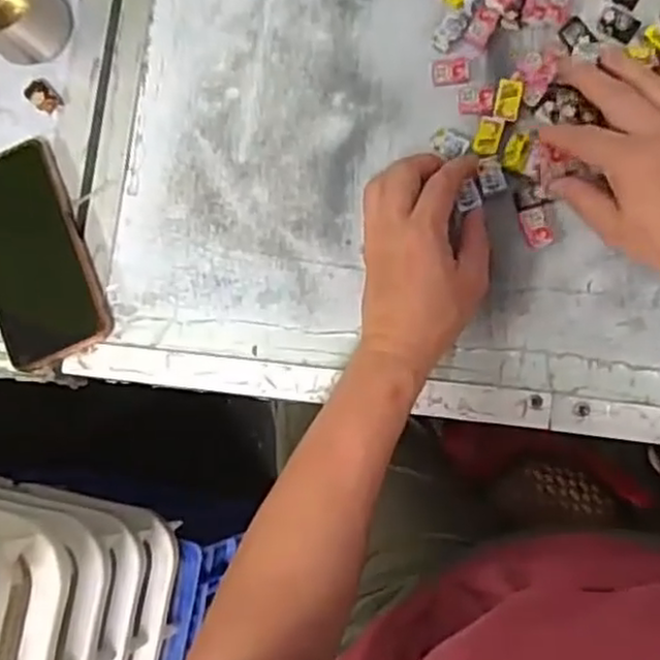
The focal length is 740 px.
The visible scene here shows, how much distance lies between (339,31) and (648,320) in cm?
30.8

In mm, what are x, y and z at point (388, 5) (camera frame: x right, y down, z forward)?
(44, -239, 554)

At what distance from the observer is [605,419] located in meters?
0.48

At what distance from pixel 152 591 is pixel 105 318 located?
27.7cm

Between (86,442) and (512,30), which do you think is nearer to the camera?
(512,30)

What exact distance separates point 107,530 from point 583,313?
41.8 centimetres

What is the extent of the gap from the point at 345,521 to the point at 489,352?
0.522 ft

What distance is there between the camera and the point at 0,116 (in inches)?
23.53

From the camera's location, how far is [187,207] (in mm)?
565

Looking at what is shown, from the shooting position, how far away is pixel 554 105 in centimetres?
50.0

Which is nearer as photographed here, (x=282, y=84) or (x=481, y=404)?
(x=481, y=404)

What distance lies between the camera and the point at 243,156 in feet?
1.84

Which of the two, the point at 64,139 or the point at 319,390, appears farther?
the point at 64,139

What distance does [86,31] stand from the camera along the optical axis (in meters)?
0.60

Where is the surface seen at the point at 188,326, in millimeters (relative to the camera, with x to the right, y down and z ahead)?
(-103, -2, 550)

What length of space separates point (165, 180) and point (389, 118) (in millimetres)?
175

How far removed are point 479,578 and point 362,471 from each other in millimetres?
100

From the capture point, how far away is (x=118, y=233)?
575mm

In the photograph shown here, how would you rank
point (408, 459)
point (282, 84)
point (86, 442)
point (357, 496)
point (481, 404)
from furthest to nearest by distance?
point (86, 442)
point (408, 459)
point (282, 84)
point (481, 404)
point (357, 496)

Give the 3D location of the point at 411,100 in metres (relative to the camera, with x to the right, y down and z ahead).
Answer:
(0.060, -0.166, 0.540)

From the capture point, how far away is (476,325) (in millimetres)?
506

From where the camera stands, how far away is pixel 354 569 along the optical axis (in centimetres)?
42.2

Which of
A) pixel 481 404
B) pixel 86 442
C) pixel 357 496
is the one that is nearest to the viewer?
pixel 357 496
